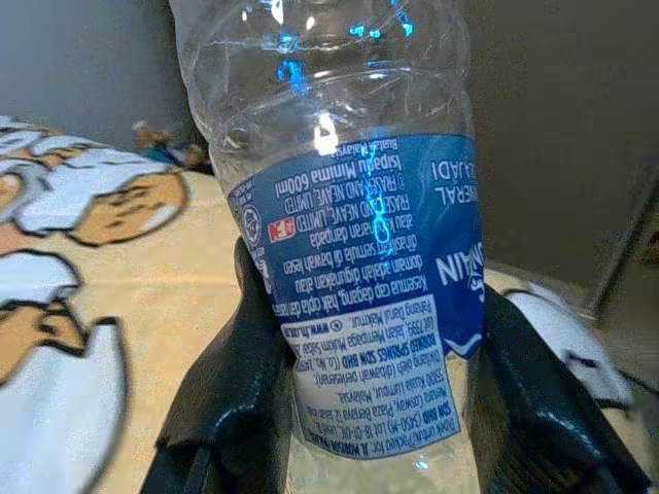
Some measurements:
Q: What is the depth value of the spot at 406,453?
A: about 68 mm
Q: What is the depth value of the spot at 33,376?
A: about 252 mm
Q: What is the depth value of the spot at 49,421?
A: about 229 mm
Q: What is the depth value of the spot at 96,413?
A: about 231 mm
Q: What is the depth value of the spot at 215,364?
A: about 63 mm
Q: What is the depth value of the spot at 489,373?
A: about 66 mm
